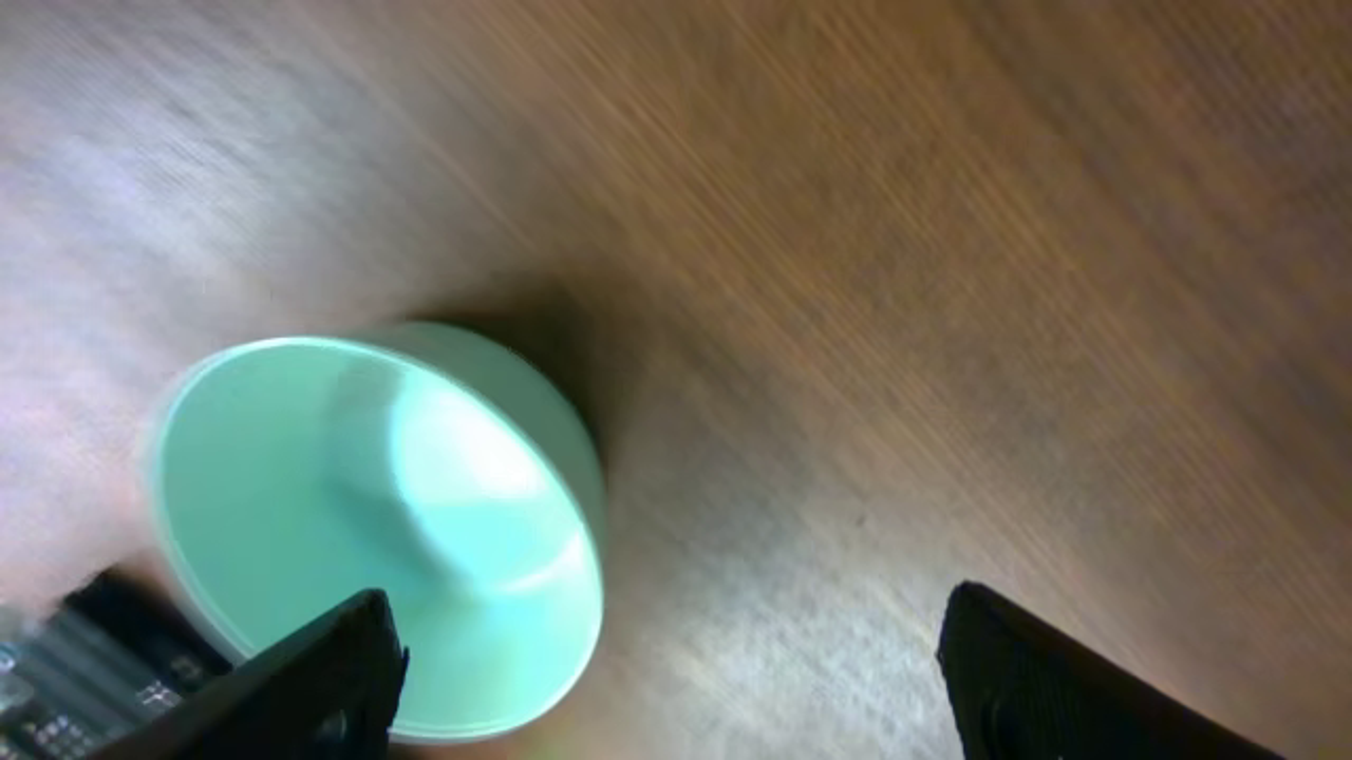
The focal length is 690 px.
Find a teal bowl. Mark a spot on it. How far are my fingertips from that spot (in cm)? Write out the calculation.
Where the fingertips would meet: at (672, 624), depth: about 9.5 cm
Teal bowl: at (372, 461), depth: about 21.6 cm
Forward = object depth - fingertip depth = 21.6 - 9.5 = 12.1 cm
Right of the fingertips: about -9.6 cm
Down from the fingertips: about -0.9 cm
Distance = sqrt(forward^2 + right^2 + down^2) = sqrt(12.1^2 + (-9.6)^2 + (-0.9)^2) = 15.5 cm
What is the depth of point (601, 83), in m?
0.17
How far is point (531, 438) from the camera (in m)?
0.17
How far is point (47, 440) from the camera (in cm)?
24.1
